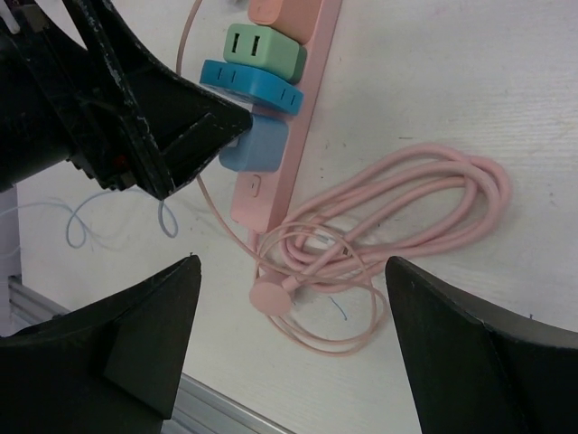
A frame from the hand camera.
depth reading for the surface at (477,139): 22.9 cm.
depth reading for the surface at (32,318): 64.3 cm.
depth reading for the surface at (386,35): 25.5 cm.
depth reading for the surface at (308,330): 31.6 cm.
depth reading for the surface at (142,207): 43.4 cm.
depth reading for the surface at (271,369): 34.4 cm.
